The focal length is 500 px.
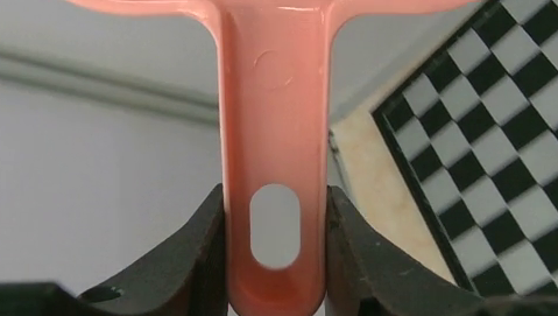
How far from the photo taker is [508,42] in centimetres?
49.6

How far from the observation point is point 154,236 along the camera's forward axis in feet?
1.695

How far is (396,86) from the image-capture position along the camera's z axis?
0.604 m

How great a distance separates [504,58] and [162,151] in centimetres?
38.1

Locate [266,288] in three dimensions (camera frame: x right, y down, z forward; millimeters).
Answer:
(-3, 34, 133)

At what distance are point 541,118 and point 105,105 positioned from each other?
17.70 inches

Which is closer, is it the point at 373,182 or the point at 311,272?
the point at 311,272

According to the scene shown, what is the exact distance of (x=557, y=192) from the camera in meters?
0.440

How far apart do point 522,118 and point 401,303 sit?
18.13 inches

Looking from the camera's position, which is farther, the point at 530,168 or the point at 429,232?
the point at 429,232

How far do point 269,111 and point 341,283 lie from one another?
0.168 ft

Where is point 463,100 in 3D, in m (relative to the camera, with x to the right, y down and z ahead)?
(0.194, -0.060, 0.527)

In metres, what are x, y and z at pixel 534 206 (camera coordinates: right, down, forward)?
(0.230, 0.044, 0.455)

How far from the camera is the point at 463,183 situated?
20.25 inches

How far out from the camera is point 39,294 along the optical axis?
0.035m

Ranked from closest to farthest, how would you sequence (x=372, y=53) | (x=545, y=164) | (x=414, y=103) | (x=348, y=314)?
(x=348, y=314) → (x=545, y=164) → (x=414, y=103) → (x=372, y=53)

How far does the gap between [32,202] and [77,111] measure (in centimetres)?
12.1

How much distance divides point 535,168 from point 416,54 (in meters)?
0.206

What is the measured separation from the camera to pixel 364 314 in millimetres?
65

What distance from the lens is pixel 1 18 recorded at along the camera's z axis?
1.550 ft

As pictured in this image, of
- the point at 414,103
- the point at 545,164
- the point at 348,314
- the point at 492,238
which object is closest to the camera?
the point at 348,314

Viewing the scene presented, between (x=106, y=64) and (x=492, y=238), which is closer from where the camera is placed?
(x=492, y=238)

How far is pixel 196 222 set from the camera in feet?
0.370
